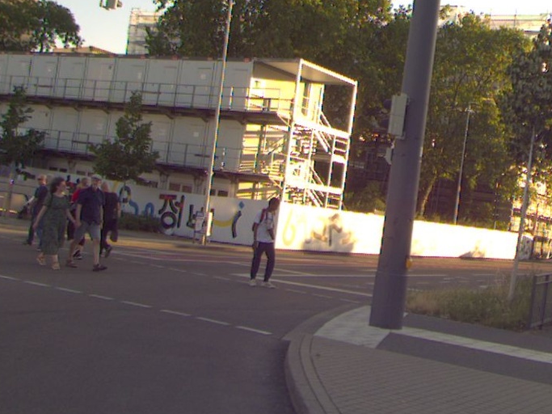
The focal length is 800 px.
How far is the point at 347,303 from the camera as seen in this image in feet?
50.4

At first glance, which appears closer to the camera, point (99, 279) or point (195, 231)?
point (99, 279)

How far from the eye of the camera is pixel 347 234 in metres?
40.6

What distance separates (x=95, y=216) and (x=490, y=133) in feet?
144

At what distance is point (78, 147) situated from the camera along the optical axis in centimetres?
4748

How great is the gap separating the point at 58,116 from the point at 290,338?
1623 inches

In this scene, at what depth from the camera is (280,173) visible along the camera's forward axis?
42.5 metres

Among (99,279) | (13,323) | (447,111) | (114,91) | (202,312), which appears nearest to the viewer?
(13,323)

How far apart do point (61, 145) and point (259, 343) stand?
4120 centimetres

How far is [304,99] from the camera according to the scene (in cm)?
4349

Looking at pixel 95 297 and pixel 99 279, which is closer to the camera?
pixel 95 297

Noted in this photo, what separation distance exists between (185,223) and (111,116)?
32.4ft

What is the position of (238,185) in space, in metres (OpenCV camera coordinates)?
(-1.74, -1.00, 39.87)

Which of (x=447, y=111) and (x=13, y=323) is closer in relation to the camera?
(x=13, y=323)

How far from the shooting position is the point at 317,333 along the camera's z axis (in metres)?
10.6

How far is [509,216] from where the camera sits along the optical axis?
6466cm

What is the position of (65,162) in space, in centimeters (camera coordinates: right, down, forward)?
(-1170, -240, 4814)

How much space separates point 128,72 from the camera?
45.5 meters

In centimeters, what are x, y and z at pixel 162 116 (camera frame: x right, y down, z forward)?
(-574, -452, 4312)

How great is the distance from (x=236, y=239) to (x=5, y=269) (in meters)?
22.0

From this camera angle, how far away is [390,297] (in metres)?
11.3

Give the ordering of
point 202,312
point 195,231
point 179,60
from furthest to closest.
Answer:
1. point 179,60
2. point 195,231
3. point 202,312

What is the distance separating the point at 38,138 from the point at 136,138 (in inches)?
505
